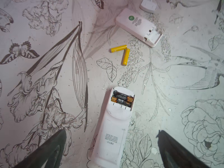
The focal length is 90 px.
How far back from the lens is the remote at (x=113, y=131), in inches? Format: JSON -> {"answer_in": 7.5}
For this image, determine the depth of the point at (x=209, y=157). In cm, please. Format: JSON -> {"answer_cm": 19.6}
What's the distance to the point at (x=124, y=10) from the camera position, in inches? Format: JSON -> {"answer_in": 10.5}
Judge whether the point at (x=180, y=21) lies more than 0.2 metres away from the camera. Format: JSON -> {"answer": true}
